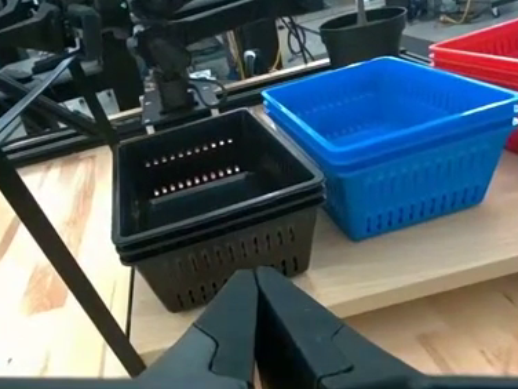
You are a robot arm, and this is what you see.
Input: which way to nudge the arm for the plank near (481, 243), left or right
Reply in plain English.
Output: Relative to the end effector, the plank near (481, 243) falls on the right.
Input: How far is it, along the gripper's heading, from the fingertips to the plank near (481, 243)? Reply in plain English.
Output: The along-axis distance from the fingertips to the plank near (481, 243) works out to 14.6 centimetres.
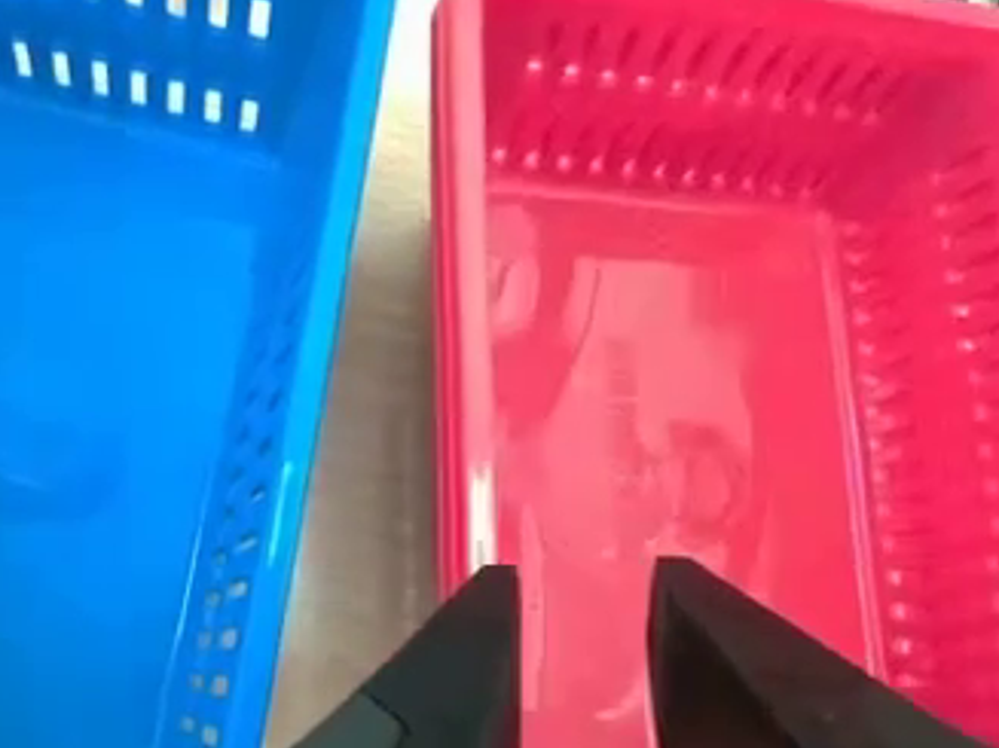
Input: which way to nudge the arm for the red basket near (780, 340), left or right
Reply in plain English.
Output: Relative to the end effector, the red basket near (780, 340) falls on the right.
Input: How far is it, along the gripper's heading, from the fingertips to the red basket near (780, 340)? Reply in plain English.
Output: The along-axis distance from the fingertips to the red basket near (780, 340) works out to 12.7 centimetres.
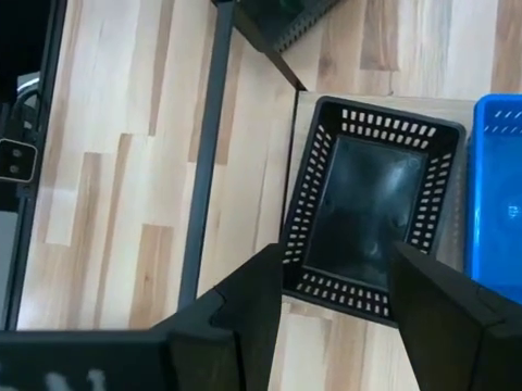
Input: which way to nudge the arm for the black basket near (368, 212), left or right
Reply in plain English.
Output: Relative to the end effector, the black basket near (368, 212) falls on the right.
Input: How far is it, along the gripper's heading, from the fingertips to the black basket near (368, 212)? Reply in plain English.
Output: The along-axis distance from the fingertips to the black basket near (368, 212) works out to 19.6 centimetres.
